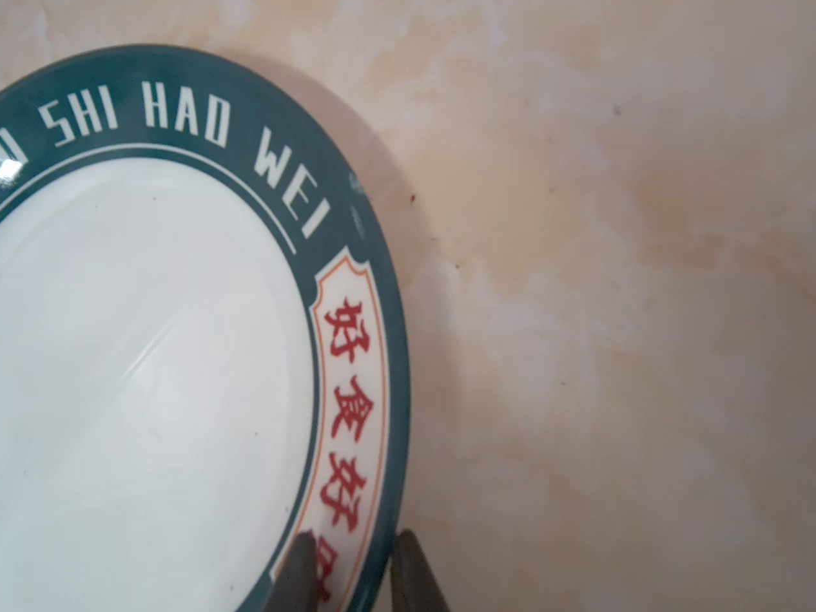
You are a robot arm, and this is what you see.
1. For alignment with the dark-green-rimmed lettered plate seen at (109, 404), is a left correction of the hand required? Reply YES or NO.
YES.
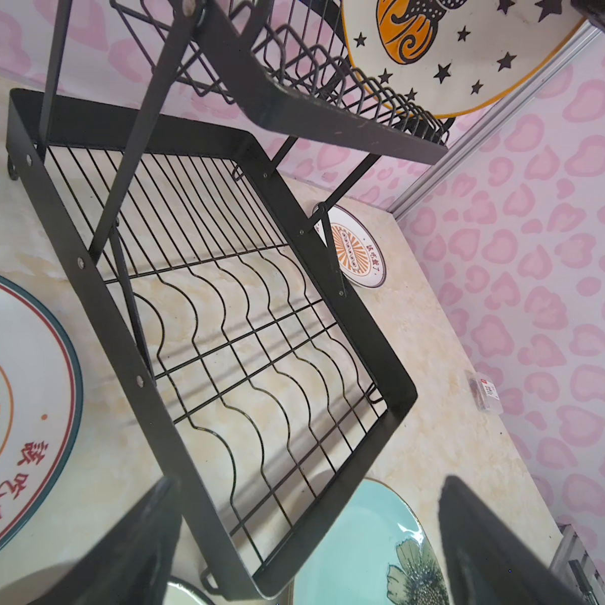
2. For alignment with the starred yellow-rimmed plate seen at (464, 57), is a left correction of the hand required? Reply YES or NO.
NO.
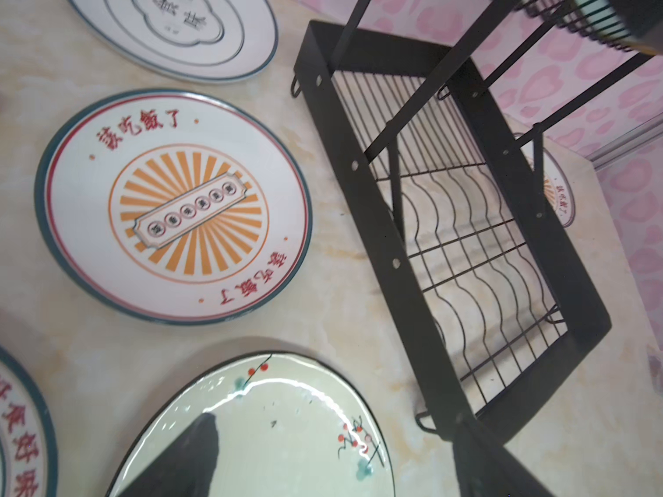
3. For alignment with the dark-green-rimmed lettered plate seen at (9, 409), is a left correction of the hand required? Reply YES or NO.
YES.
